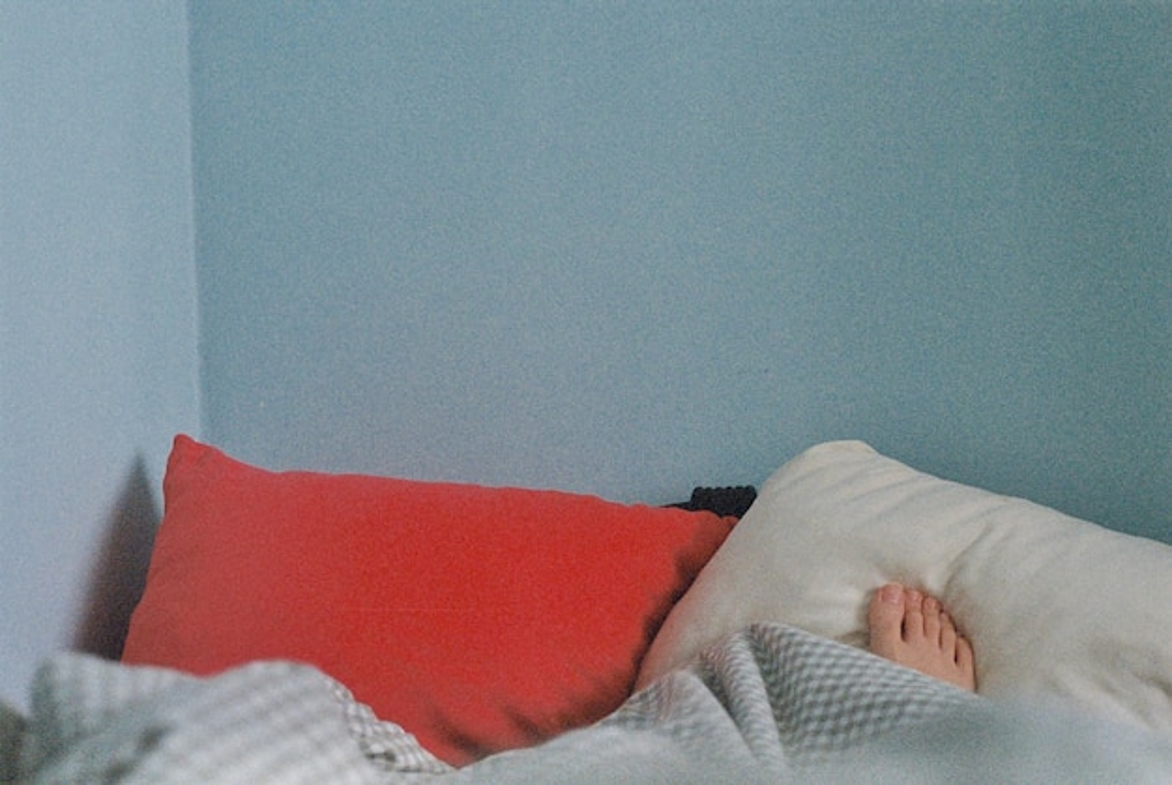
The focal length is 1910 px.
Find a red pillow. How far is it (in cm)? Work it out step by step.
Pixel: (414, 594)
Endpoints: (150, 566), (661, 617)
Apparent size = √((661 − 150)² + (617 − 566)²) = 514 px
True size ≈ 52.0 cm
Distance from the camera = focal length × true size / apparent size = 1910 × 52.0 / 514 = 193.2 cm
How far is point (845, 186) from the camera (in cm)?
217.5
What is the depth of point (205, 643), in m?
1.873
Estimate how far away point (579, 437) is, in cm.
225.5
